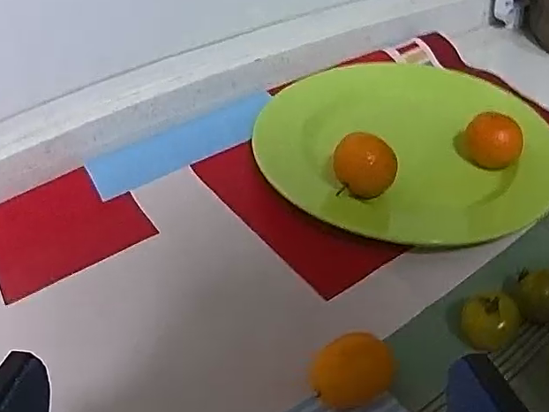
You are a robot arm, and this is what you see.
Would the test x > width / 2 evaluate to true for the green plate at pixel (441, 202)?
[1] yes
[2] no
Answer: 1
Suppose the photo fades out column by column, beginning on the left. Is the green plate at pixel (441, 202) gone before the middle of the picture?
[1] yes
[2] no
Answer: 2
